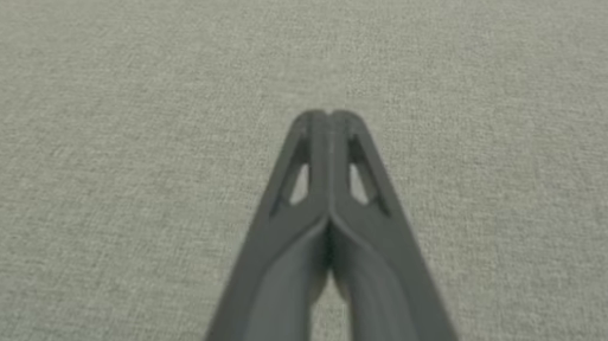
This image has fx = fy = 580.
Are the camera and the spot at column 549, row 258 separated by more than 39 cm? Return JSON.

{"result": false}

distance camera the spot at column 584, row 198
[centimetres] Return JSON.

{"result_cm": 22.5}

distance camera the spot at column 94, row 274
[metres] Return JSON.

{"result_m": 0.214}

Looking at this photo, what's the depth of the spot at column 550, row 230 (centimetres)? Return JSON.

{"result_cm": 21.6}

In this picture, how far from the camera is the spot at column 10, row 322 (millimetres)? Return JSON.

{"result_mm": 203}

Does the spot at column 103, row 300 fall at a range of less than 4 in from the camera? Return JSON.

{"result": false}

